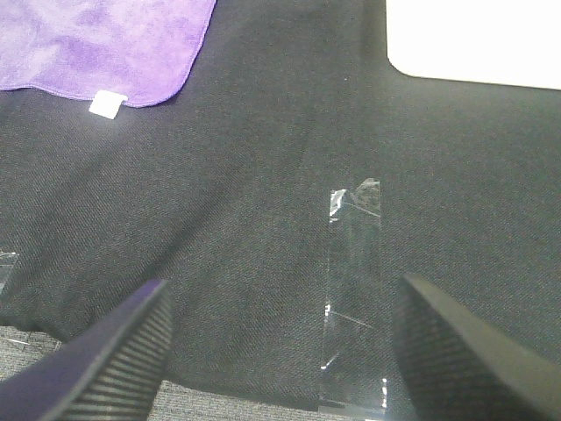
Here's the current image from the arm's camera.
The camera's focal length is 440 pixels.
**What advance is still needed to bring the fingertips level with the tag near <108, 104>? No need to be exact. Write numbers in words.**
Thirty-six centimetres.

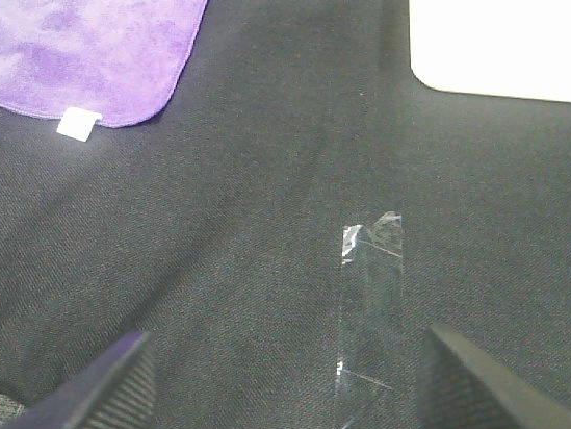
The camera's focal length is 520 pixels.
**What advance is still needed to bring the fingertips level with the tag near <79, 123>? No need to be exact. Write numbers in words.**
Thirty-six centimetres.

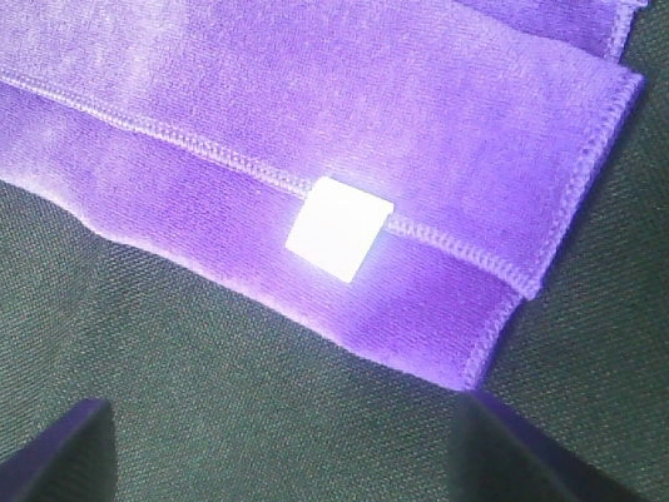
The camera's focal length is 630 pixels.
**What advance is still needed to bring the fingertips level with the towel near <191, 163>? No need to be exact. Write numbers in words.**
Twelve centimetres.

